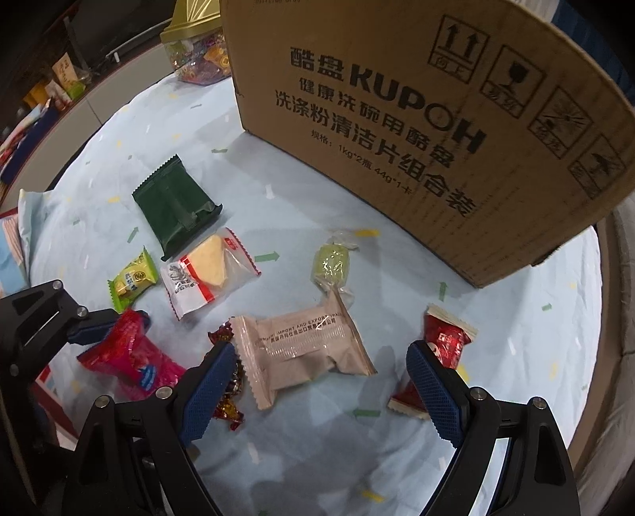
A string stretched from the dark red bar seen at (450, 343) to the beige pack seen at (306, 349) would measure 8 cm.
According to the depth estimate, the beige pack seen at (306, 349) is 11 cm from the camera.
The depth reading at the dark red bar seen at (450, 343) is 12 cm.
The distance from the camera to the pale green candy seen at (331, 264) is 14 cm.
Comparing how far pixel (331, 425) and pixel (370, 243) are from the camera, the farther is pixel (370, 243).
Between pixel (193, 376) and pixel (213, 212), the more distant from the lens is pixel (213, 212).
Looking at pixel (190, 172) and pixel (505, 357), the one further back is pixel (190, 172).
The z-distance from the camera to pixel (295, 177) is 17 cm.
